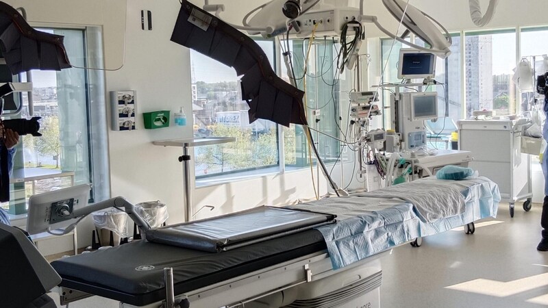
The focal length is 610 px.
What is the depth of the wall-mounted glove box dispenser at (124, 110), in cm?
594.5
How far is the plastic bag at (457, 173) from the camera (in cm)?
472.9
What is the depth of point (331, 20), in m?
3.74
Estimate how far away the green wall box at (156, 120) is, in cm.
615.6
